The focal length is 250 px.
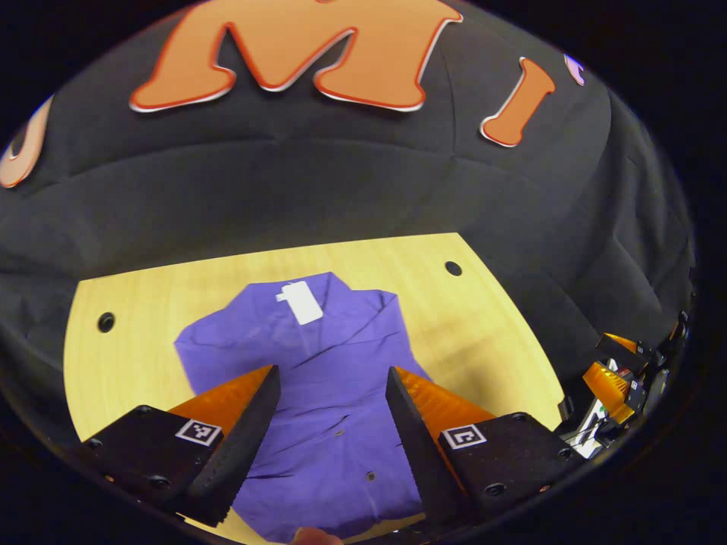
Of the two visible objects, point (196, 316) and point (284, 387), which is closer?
point (284, 387)

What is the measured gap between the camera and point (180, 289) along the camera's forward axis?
1.389ft

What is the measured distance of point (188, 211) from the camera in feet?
1.04

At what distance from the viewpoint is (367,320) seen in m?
0.48

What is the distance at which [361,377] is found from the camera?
1.263 ft

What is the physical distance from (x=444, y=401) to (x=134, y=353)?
53.4 centimetres

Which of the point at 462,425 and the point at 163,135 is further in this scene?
the point at 163,135

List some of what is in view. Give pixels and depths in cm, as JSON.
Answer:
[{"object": "white neck label", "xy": [303, 304], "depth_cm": 46.8}, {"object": "black cloth wall", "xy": [334, 197], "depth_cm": 42.7}, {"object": "pale wooden tabletop", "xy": [167, 303], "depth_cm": 39.3}]

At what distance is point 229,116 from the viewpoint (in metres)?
0.20

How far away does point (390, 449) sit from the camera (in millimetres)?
298

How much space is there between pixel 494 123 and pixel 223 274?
665 mm

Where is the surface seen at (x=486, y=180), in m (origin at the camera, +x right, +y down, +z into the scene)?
(0.291, -0.239, 0.474)

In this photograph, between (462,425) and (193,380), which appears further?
(193,380)

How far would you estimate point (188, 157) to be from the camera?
228mm

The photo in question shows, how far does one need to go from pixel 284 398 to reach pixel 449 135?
561 mm

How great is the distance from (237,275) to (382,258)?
1.178ft

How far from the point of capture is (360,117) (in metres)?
0.27

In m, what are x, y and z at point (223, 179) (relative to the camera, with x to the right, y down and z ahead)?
(-0.201, -0.161, 0.292)
